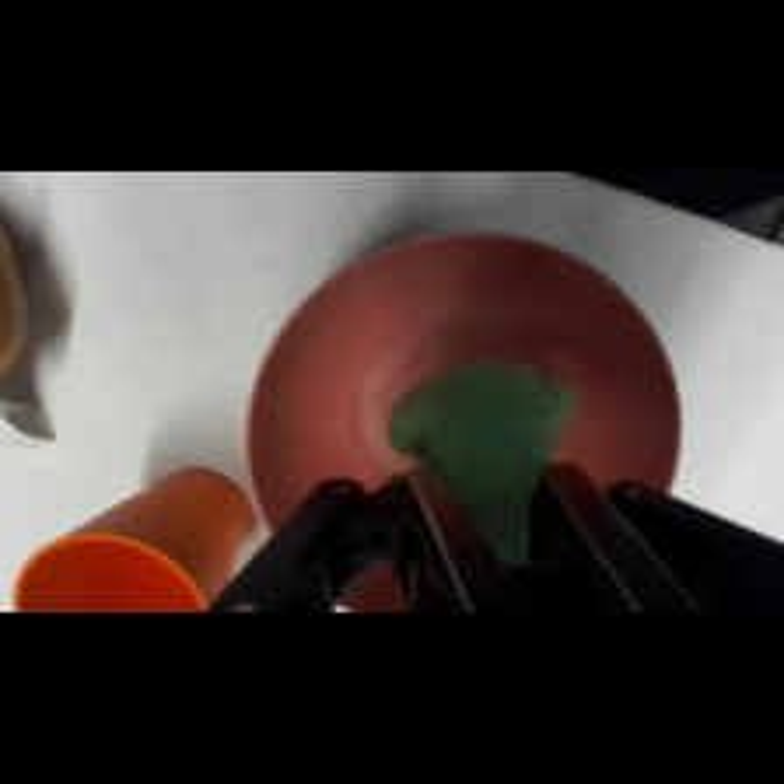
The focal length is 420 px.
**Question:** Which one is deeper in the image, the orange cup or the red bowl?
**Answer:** the red bowl

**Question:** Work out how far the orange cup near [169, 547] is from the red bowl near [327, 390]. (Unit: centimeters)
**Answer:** approx. 9.3 cm

